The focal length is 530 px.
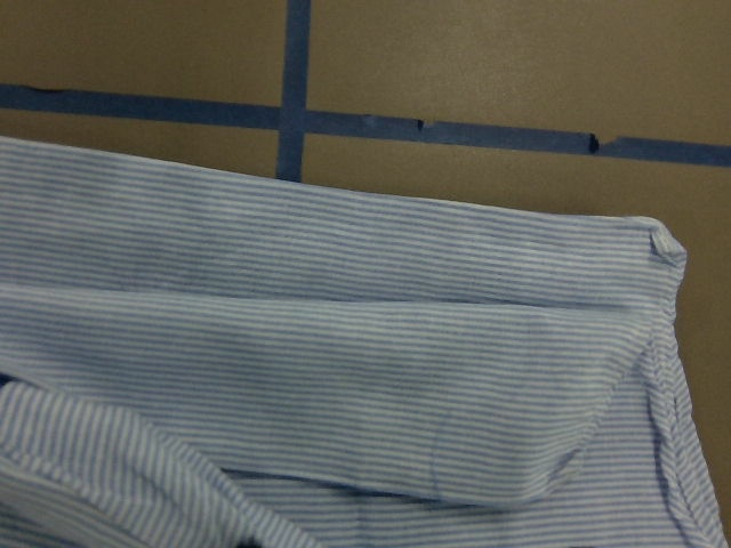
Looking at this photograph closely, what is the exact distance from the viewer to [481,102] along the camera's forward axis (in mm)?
217

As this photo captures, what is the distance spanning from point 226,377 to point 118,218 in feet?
0.215

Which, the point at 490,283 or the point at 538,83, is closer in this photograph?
the point at 490,283

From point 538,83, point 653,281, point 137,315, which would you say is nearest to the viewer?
point 137,315

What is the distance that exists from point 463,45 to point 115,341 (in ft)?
0.577

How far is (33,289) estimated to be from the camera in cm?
17.1

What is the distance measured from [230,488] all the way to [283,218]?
0.290 feet

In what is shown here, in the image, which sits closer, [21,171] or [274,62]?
[21,171]

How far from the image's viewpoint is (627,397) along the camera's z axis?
0.630 feet

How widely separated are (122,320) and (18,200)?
0.055 metres

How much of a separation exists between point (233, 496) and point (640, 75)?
0.755 feet

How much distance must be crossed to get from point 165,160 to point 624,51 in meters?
0.197

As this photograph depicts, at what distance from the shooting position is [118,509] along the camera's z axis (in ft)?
0.491

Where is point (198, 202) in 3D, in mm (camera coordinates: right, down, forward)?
(-58, -24, 182)

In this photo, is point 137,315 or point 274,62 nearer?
point 137,315

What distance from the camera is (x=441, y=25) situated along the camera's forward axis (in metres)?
0.221

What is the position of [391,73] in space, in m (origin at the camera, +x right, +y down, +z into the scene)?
(0.010, -0.081, 0.214)

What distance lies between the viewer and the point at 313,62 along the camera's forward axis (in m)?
0.211

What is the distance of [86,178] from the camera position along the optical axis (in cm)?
17.9

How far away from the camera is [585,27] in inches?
9.00

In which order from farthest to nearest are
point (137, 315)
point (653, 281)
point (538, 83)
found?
point (538, 83) > point (653, 281) > point (137, 315)

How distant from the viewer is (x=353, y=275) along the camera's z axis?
185 mm

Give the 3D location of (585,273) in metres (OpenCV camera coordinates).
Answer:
(0.078, 0.000, 0.188)
